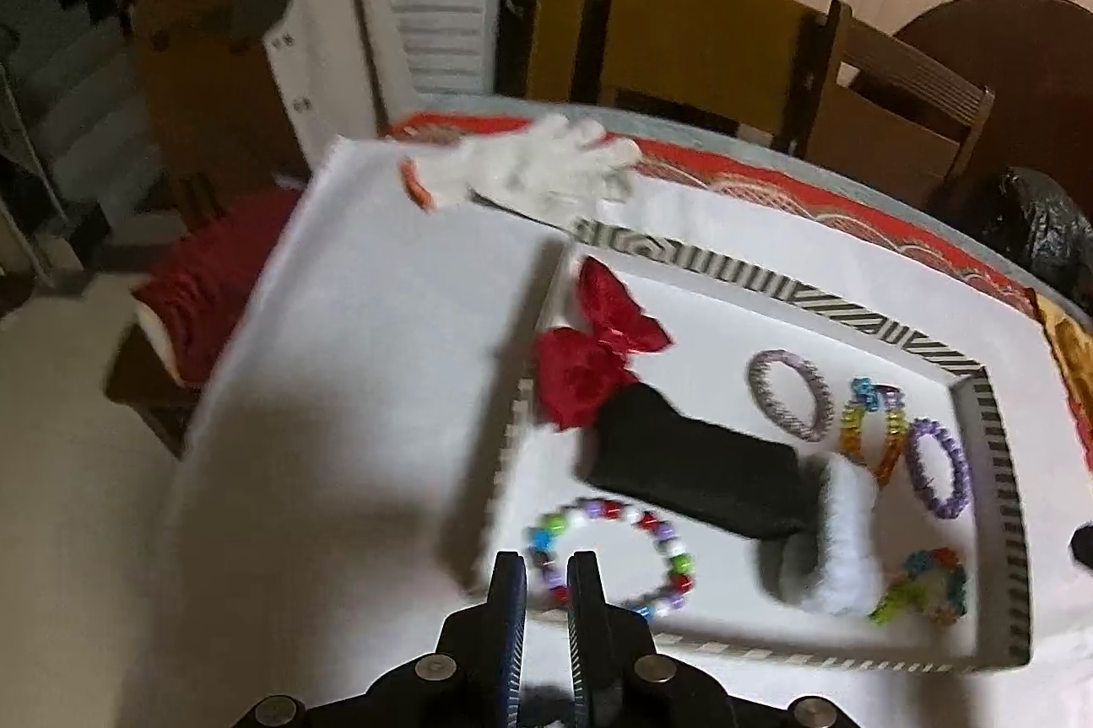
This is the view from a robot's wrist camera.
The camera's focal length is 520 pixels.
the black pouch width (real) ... 2 in
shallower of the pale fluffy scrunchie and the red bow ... the pale fluffy scrunchie
